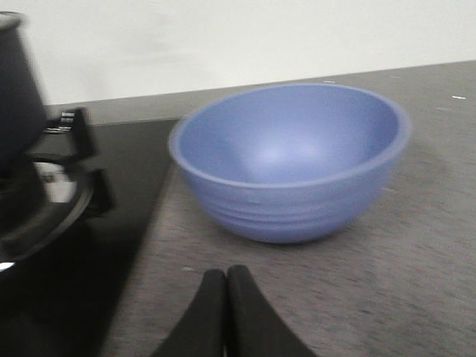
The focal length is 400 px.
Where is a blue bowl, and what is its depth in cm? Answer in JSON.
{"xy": [284, 162], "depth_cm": 33.3}
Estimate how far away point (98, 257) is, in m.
0.282
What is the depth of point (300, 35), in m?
0.537
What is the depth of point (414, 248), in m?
0.259
